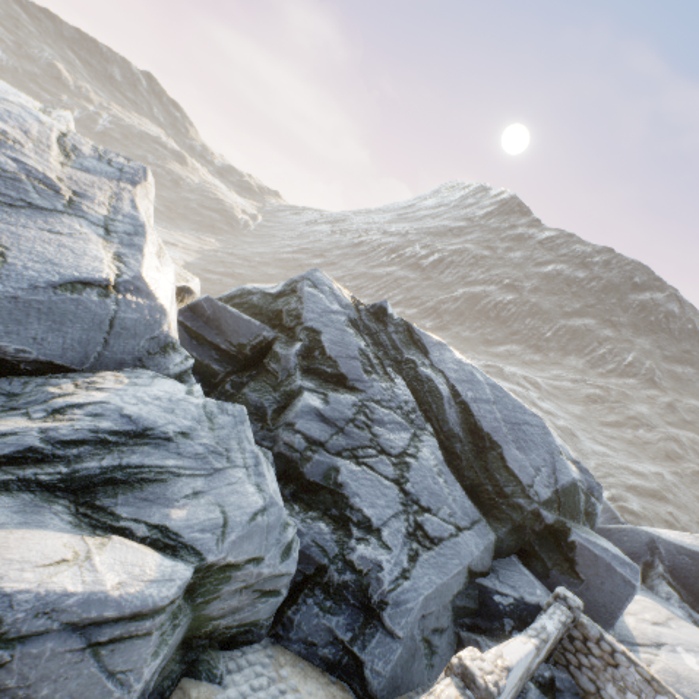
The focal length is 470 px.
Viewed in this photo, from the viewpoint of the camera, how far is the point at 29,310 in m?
9.09

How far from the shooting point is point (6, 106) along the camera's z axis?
1356 centimetres

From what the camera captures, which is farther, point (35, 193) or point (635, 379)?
point (635, 379)

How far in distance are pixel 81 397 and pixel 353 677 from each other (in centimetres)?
761

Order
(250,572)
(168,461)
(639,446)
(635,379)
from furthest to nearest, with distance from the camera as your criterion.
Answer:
(635,379), (639,446), (168,461), (250,572)

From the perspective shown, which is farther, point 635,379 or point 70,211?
point 635,379

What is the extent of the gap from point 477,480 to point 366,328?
639cm

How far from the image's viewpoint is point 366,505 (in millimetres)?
10630

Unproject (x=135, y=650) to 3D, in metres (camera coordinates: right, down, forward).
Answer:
(-2.66, 3.80, 5.85)

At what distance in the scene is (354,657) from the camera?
9221mm

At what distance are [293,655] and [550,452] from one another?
10.4 m

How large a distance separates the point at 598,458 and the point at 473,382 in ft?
111

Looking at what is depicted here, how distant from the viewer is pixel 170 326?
12.0m

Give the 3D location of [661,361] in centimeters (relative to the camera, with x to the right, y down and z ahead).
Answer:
(5312, 232, 7501)

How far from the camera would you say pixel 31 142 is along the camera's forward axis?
13209mm

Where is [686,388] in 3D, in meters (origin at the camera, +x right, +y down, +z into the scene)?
(54.78, 6.46, 71.02)

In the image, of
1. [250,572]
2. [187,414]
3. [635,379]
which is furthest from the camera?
[635,379]

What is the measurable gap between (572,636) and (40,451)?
464 inches

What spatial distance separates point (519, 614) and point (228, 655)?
7.66 metres

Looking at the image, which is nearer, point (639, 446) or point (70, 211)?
point (70, 211)

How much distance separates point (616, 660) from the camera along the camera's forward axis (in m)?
9.80

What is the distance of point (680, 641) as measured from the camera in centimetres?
1274

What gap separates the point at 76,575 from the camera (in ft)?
19.5
